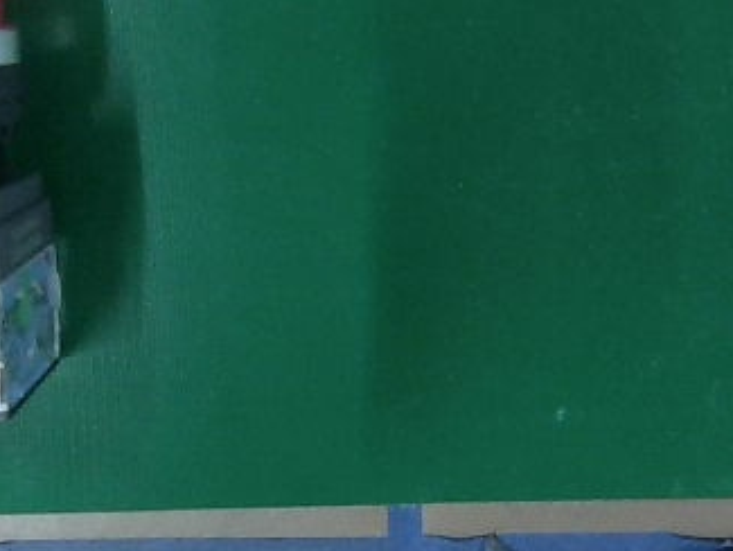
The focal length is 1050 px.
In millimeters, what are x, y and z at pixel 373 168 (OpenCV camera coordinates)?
(1, -21, 203)

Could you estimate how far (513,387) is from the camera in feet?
0.693

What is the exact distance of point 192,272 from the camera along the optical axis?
206 millimetres

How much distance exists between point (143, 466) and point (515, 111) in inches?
4.03

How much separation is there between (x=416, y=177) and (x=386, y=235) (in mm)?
13

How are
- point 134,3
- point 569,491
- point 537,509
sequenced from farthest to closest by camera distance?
point 537,509, point 569,491, point 134,3

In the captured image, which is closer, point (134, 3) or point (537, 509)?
point (134, 3)

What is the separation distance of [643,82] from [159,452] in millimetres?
119

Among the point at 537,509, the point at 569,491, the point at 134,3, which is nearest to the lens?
the point at 134,3

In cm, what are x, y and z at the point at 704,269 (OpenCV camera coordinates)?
(6.6, -0.1, 20.8)

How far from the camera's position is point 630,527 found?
298mm

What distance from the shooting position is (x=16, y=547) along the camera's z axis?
296 mm

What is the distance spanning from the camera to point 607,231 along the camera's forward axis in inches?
8.12

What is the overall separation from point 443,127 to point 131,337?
2.90 inches

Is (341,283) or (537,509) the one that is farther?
(537,509)

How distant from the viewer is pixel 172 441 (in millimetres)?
212

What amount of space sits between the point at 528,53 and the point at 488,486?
0.283 feet

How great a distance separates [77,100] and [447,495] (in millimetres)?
107

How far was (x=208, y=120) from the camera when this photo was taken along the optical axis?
0.657 ft

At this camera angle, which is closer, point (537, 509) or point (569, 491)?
point (569, 491)

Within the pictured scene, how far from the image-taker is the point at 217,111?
200mm

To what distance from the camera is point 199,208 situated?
0.668ft

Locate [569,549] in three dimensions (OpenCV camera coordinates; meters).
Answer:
(0.058, 0.078, 0.299)
